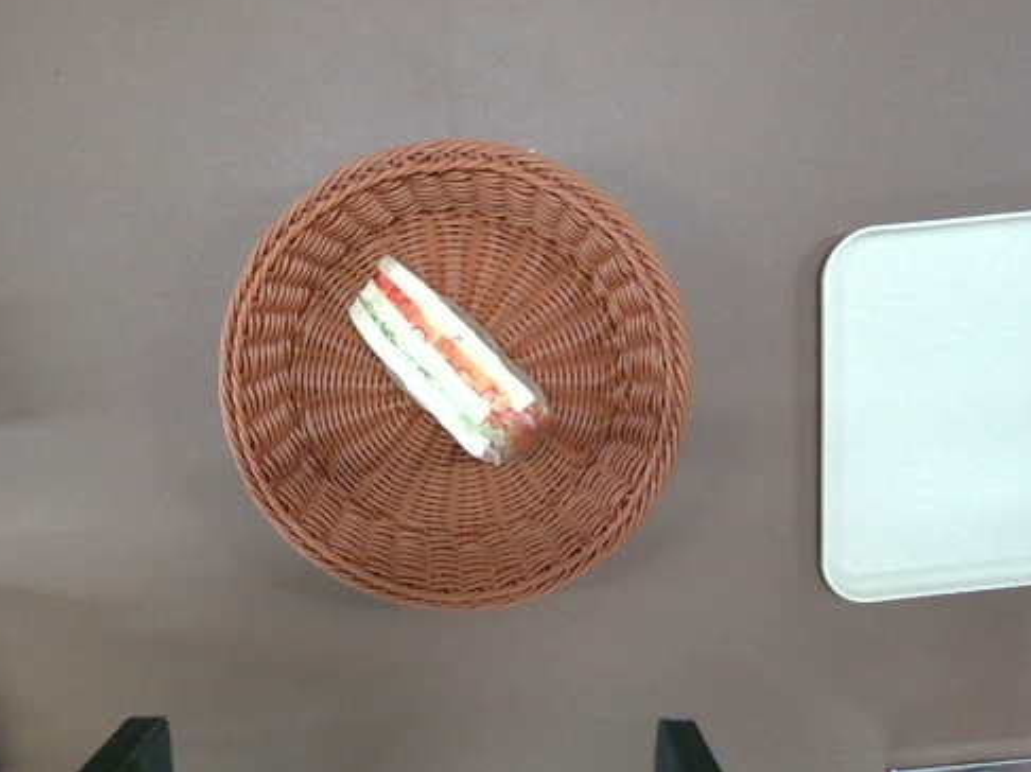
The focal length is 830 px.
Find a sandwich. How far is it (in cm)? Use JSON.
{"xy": [446, 357], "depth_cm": 46.8}
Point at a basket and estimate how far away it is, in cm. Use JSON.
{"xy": [293, 490], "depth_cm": 54.3}
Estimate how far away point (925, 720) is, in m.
0.633
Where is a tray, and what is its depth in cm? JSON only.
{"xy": [987, 393], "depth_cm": 57.3}
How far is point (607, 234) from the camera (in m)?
0.492
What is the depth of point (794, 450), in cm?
58.1
